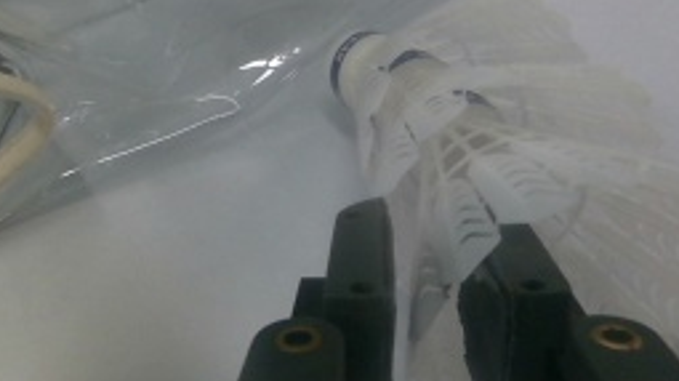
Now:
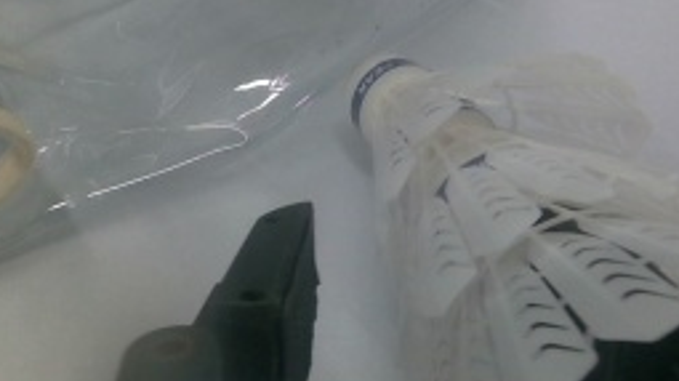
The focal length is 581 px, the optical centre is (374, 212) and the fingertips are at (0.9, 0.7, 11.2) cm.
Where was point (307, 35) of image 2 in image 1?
[298, 20]
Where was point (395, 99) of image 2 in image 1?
[375, 71]
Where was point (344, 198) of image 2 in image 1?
[329, 161]
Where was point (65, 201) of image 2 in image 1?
[79, 166]
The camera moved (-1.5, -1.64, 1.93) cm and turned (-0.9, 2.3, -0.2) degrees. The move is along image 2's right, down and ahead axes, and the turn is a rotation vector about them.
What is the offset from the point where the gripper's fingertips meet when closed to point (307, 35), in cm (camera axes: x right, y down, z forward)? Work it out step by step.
Same point in image 1: (298, 20)
Lens distortion: small
Corrected for the turn = (298, 20) rotated by (0.9, -2.3, 0.2) degrees = (274, 8)
Parallax in x = 274 - 307 = -33 px
Pixels from centre = 274 - 374 = -100 px
Depth = (focal length × move right - pixels from centre × move ahead) / parallax = (581 × (-1.5) - (-100) × 1.93) / (-33) = (-871.5 - (-193)) / (-33) = -678.5 / (-33) = 20.6 cm
Right of the camera = (x - centre x) × depth / focal length = (307 - 374) × 20.6 / 581 = -2.4 cm
Down from the camera = (y - centre y) × depth / focal length = (35 - 212) × 20.6 / 581 = -6.3 cm
Offset = (right, down, depth) - fingertips = (-2.4, -6.3, 20.6) - (0.9, 0.7, 11.2) = (-3.3, -7.0, 9.4) cm
Is that point where the fingertips would close? no
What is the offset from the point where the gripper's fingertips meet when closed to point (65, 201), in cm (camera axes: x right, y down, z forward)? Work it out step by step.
Same point in image 1: (79, 166)
Lens distortion: small
Corrected for the turn = (79, 166) rotated by (0.9, -2.3, 0.2) degrees = (49, 155)
Parallax in y = 155 - 201 = -46 px
Pixels from centre = 155 - 212 = -57 px
Depth = (focal length × move down - pixels from centre × move ahead) / parallax = (581 × (-1.64) - (-57) × 1.93) / (-46) = (-952.84 - (-110.01)) / (-46) = -842.83 / (-46) = 18.3 cm
Right of the camera = (x - centre x) × depth / focal length = (65 - 374) × 18.3 / 581 = -9.7 cm
Down from the camera = (y - centre y) × depth / focal length = (201 - 212) × 18.3 / 581 = -0.3 cm
Offset = (right, down, depth) - fingertips = (-9.7, -0.3, 18.3) - (0.9, 0.7, 11.2) = (-10.6, -1.0, 7.1) cm
Is that point where the fingertips would close? no
